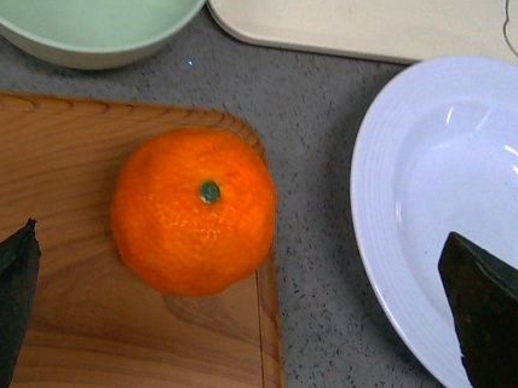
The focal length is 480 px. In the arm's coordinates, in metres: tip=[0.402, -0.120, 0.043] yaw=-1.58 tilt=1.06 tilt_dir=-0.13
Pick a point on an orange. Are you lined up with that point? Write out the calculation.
Orange: pixel (194, 213)
Where the gripper would land, going straight down: (143, 350)
Error right in the picture ≈ 0.007 m
Error up in the picture ≈ 0.039 m
Picture right, in the arm's axes = (cos(yaw), sin(yaw)) = (cos(-1.58), sin(-1.58)) = (-0.009, -1.000)
Picture up, in the arm's axes = (-sin(yaw), cos(yaw)) = (1.000, -0.009)
Move = error right × picture right + error up × picture up = 0.007 × (-0.009, -1.000) + 0.039 × (1.000, -0.009) = (0.039, -0.007) m
Goal = tip + move = (0.402, -0.120) + (0.039, -0.007) = (0.441, -0.127) m
Distance to move = √(0.039² + (-0.007)²) = 0.040 m
Lined up (within 0.02 m)? 0.040 ≥ 0.02, so no
